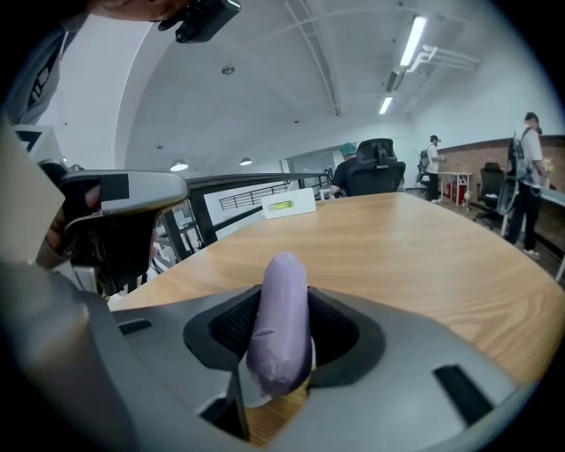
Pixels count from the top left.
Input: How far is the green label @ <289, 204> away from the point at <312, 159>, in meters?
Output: 5.848 meters
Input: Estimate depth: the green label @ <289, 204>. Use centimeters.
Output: 58.9 centimeters
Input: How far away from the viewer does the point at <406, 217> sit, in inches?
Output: 11.3 inches
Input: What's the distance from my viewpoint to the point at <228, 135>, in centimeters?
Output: 453.9 centimeters
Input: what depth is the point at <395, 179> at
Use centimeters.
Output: 82.6 centimeters
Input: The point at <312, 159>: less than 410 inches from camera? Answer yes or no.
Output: Yes
